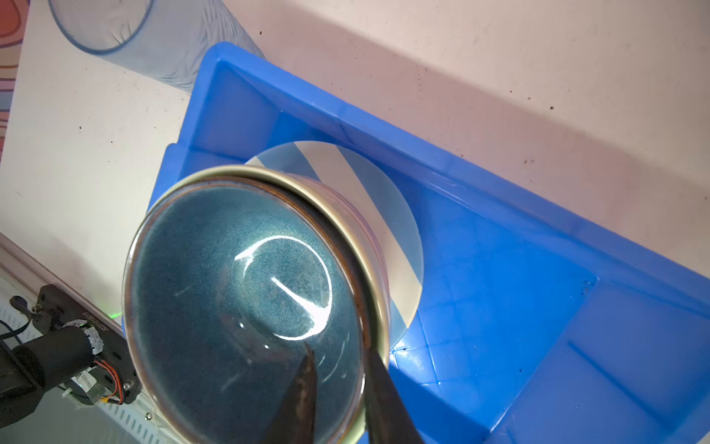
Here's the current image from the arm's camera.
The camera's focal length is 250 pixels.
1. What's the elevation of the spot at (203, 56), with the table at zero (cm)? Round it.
About 10 centimetres.
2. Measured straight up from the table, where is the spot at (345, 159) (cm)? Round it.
About 5 centimetres.
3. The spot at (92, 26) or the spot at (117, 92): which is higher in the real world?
The spot at (92, 26).
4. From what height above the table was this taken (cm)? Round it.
About 26 centimetres.
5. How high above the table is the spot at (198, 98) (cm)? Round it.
About 10 centimetres.
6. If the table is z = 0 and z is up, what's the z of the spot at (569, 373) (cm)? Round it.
About 3 centimetres.
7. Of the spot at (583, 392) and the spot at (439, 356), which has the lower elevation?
The spot at (439, 356).
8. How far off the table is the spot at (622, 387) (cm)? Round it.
About 6 centimetres.
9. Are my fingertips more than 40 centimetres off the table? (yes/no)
No.
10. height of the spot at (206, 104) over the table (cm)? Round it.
About 9 centimetres.
